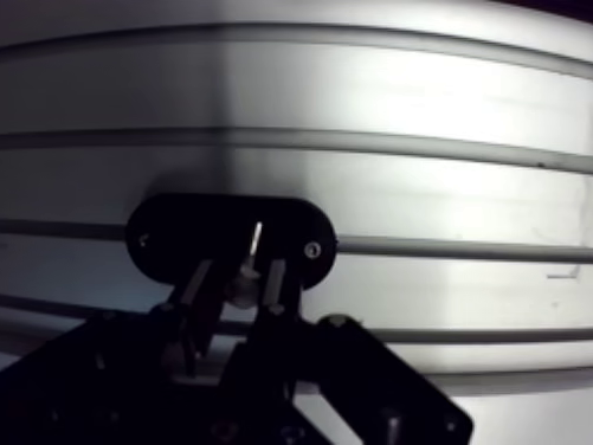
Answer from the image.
Operator: please estimate depth for the spot at (569, 289)
In centimeters, please. Tell me briefly.
Robot: About 21.8 cm from the camera.
Operator: How much farther away does the spot at (44, 271) sit than the spot at (281, 113)? In centimeters, please. Tell me briefly.
Robot: About 3.1 cm further away.
Operator: How far is the spot at (287, 126) from me, looking through this camera? In centimeters, please. Tell me briefly.
Robot: 20.6 cm.
Operator: camera to the spot at (289, 187) distance pls
In centimeters, please. Tell me briefly.
Robot: It's about 21.4 cm away.
Operator: In this picture, how far from the camera is the spot at (387, 329)? In centimeters, please. Tell me briefly.
Robot: 23.8 cm from the camera.
Operator: If you measured straight from the spot at (281, 113) to the spot at (289, 187) with a ruler, what would you get? In centimeters, please. Tell me briefly.
Robot: Just about 3.5 cm.
Operator: Between the spot at (387, 329) and the spot at (569, 289), what's the distance? In centimeters, please. Tell me briefly.
Robot: It's about 10.7 cm.
